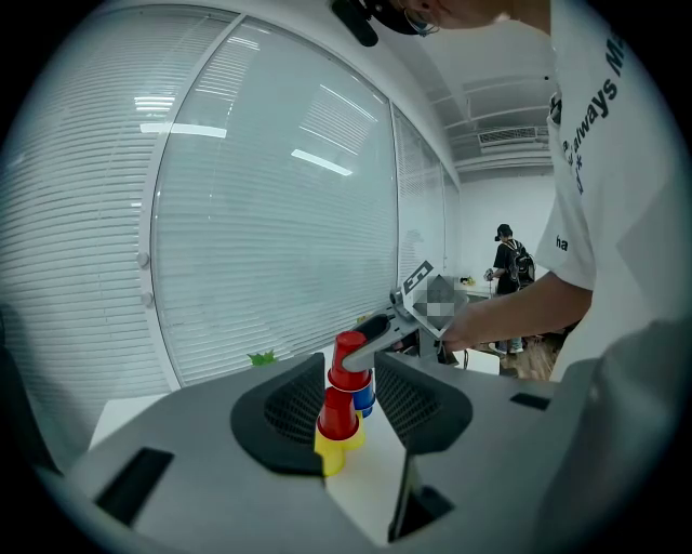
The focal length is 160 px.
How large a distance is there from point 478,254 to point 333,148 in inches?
108.50

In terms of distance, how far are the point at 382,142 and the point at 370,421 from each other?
1251 mm

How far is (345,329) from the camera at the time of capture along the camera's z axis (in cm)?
73.0

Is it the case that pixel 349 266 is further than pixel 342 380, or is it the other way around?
pixel 349 266

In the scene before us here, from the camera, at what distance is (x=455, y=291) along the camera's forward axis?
174 millimetres

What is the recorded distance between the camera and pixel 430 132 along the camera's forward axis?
1.313m

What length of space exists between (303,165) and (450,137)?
2822 millimetres

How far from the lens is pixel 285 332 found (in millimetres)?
535

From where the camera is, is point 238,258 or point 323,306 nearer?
point 238,258

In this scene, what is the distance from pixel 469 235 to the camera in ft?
7.513

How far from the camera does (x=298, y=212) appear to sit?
1.729 ft

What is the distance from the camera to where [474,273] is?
90.60 inches

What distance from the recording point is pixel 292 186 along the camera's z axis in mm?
497

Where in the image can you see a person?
(507, 260)

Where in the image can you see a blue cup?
(363,397)

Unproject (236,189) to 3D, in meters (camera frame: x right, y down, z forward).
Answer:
(-0.320, -0.244, 0.382)

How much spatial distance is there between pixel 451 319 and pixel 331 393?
0.632ft

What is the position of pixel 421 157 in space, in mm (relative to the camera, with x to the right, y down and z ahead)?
(631, -1011, 1153)

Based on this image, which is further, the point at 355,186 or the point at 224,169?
the point at 355,186
